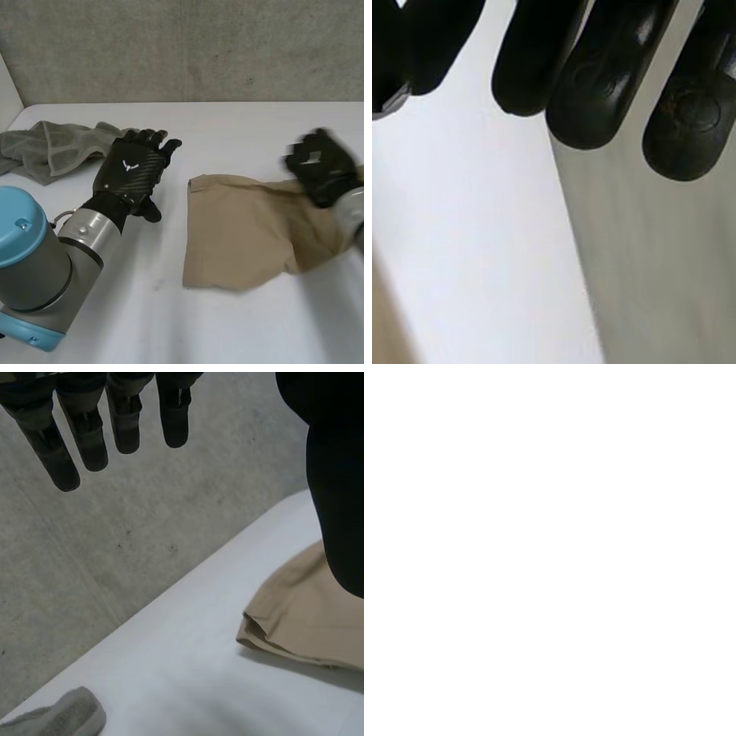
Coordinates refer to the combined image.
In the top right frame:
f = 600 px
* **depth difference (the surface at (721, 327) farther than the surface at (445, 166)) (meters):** 0.20
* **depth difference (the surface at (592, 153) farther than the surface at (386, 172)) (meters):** 0.32
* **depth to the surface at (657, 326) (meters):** 0.66
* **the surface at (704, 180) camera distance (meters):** 0.64
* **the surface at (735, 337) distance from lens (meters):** 0.63
